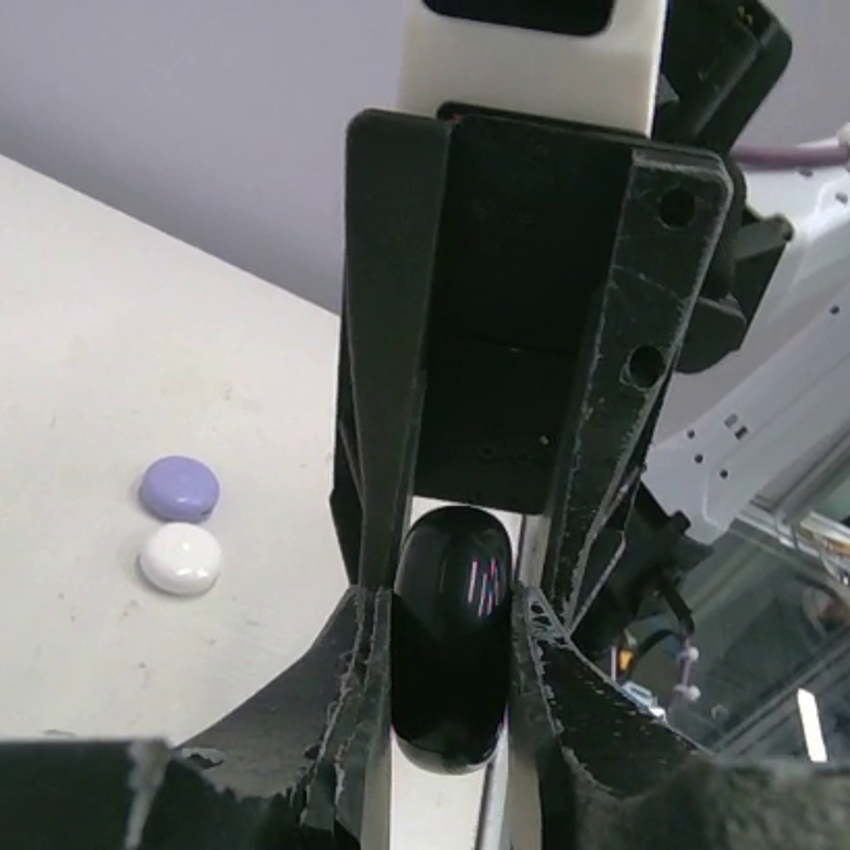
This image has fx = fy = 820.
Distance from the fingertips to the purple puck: 41.9 cm.
